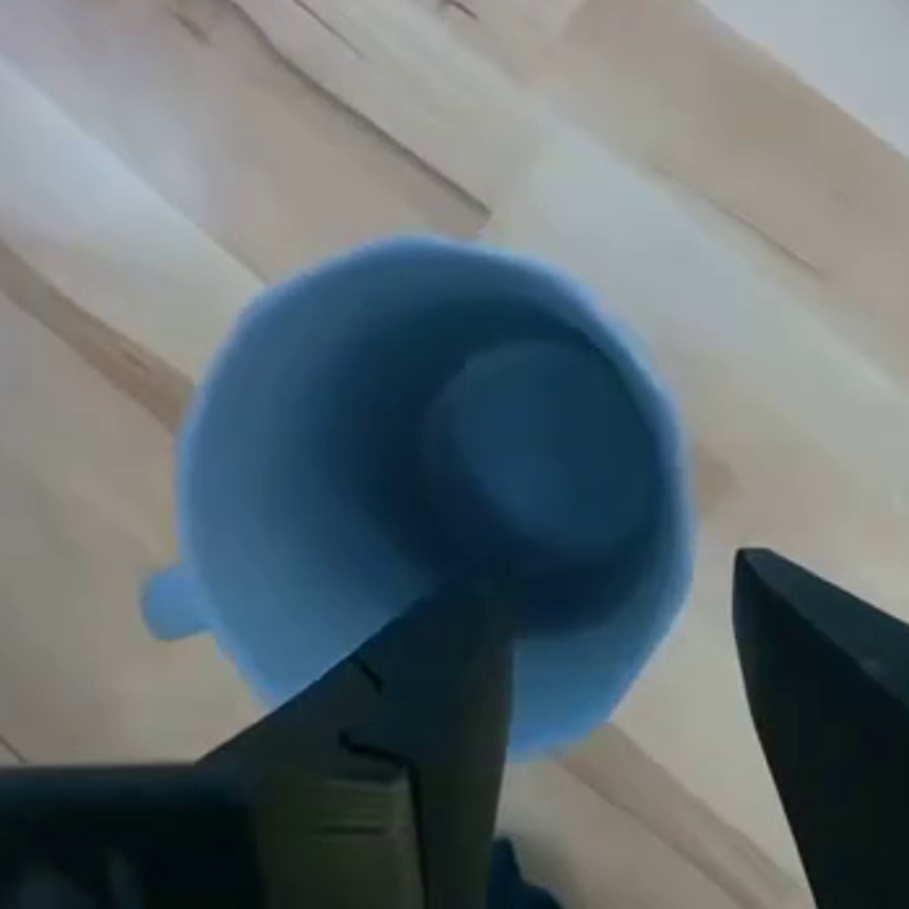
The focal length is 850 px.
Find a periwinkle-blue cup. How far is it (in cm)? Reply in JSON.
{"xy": [432, 440], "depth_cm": 22.2}
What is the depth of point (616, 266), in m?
0.23
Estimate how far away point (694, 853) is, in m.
0.23
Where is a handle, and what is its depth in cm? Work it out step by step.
Position in the image: (172, 619)
Edge pixels: (159, 571), (180, 638)
Apparent size = sqrt((180 - 159)^2 + (638 - 571)^2) = 70 px
Physical size: about 2.1 cm
Distance = focal length * physical size / apparent size = 850 * 2.1 / 70 = 25.5 cm
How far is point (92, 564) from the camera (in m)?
0.26
